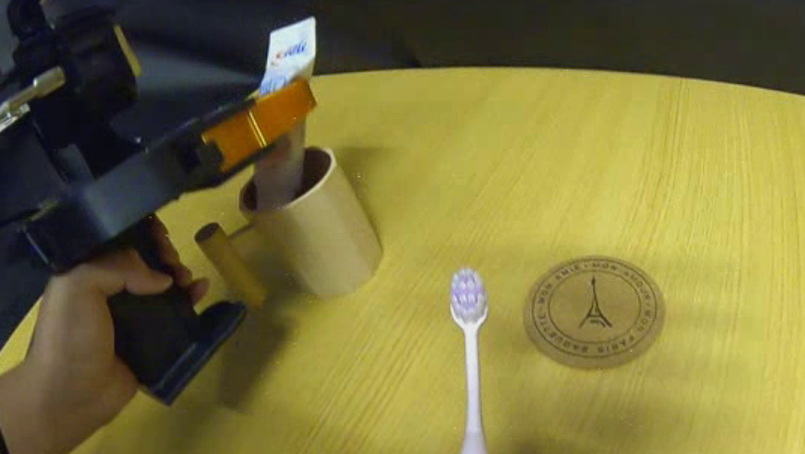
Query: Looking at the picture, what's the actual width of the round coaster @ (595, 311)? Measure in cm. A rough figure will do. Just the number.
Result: 9
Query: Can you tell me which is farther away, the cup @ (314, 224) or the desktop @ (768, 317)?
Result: cup
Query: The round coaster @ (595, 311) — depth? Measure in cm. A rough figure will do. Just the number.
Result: 31
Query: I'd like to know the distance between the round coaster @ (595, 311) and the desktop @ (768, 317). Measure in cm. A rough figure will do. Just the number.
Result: 12
